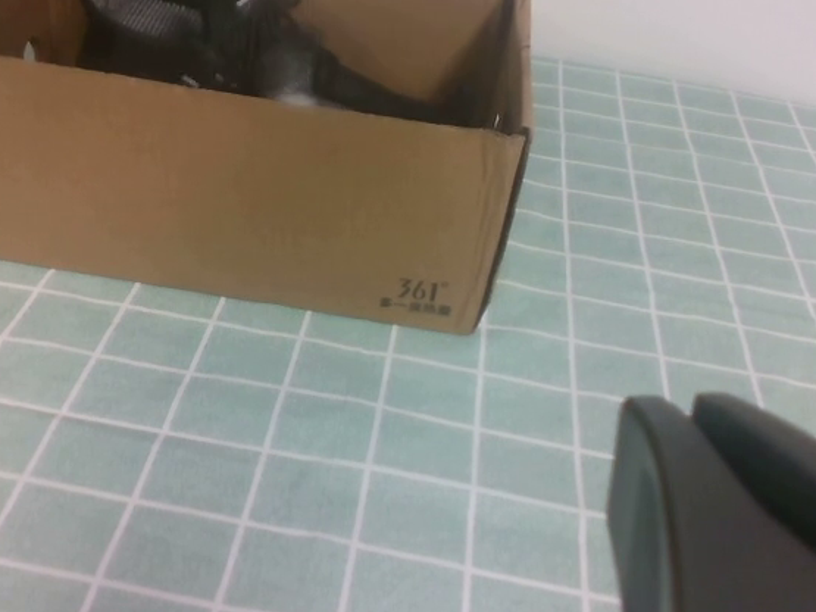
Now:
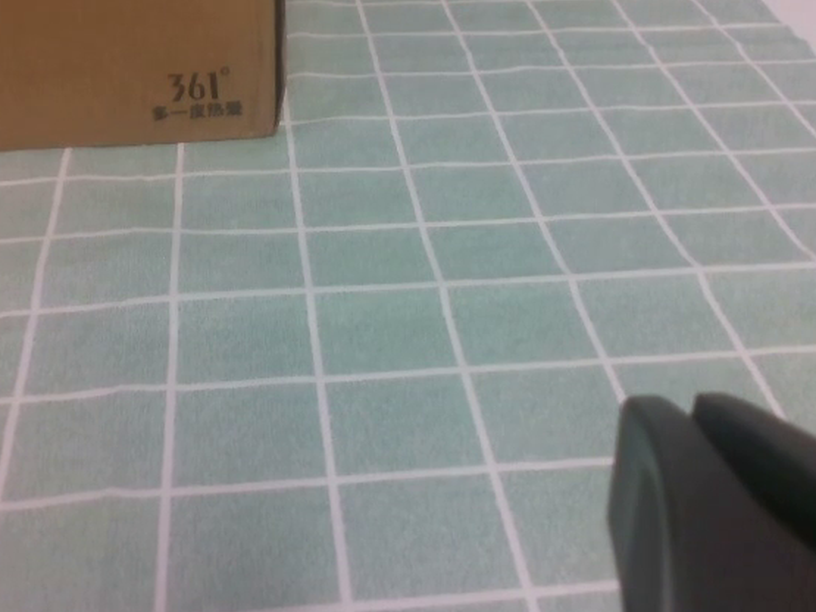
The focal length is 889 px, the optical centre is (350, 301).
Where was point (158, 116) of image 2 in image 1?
[383, 304]
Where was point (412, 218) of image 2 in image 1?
[570, 442]
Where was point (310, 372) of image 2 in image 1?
[462, 561]
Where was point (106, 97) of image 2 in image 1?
[350, 284]
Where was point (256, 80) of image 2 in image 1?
[468, 295]
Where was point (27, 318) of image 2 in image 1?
[259, 454]
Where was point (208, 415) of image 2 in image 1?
[377, 576]
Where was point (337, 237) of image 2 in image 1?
[505, 443]
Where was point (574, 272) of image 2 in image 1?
hidden
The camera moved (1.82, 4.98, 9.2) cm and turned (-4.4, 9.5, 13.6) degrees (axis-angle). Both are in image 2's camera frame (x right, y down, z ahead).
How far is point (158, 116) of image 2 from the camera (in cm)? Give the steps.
In image 1: (383, 304)
Lens distortion: small
Without the rotation = (383, 304) rotated by (4.4, -9.5, -13.6) degrees = (228, 246)
Parallax in y = 246 - 116 = 130 px
Pixels from centre = 246 - 301 = -55 px
Depth = (focal length × move down - pixels from centre × move ahead) / parallax = (889 × 4.98 - (-55) × 9.2) / 130 = (4427.22 - (-506)) / 130 = 4933.22 / 130 = 37.9 cm
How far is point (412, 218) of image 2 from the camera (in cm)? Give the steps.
In image 1: (570, 442)
Lens distortion: small
Without the rotation = (570, 442) rotated by (4.4, -9.5, -13.6) degrees = (437, 334)
Parallax in y = 334 - 218 = 116 px
Pixels from centre = 334 - 301 = 33 px
Depth = (focal length × move down - pixels from centre × move ahead) / parallax = (889 × 4.98 - 33 × 9.2) / 116 = (4427.22 - 303.6) / 116 = 4123.62 / 116 = 35.5 cm
